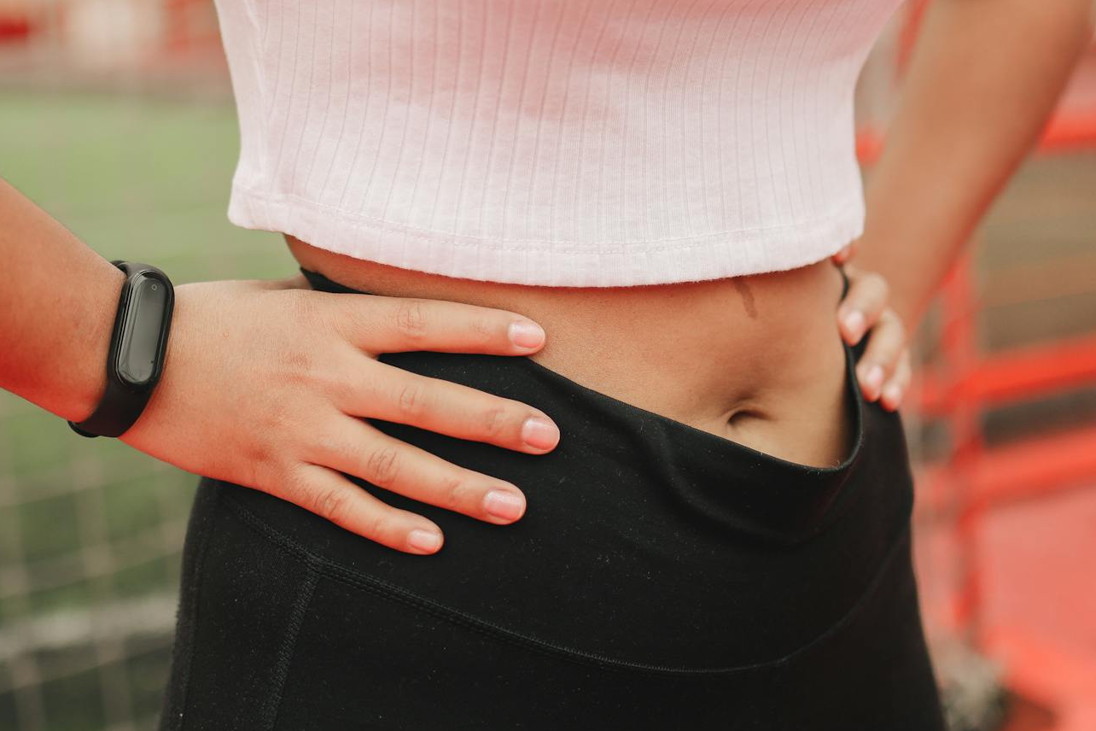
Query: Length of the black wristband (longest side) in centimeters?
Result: 7.0 cm.
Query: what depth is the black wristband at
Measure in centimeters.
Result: 67.1 cm.
